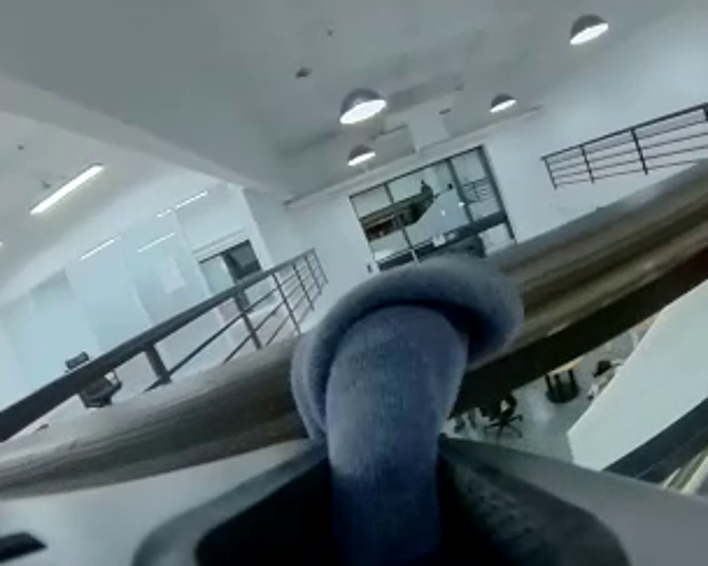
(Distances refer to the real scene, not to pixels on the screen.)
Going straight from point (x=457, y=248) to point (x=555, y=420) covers 499 centimeters.
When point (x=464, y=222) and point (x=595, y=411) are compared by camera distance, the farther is point (x=464, y=222).
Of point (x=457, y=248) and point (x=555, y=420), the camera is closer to point (x=555, y=420).
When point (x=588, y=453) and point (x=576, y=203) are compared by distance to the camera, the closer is point (x=588, y=453).
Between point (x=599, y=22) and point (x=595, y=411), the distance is 458 centimeters.
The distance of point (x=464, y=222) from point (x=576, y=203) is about 286 centimeters.
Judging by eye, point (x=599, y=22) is 319 centimeters from the camera.
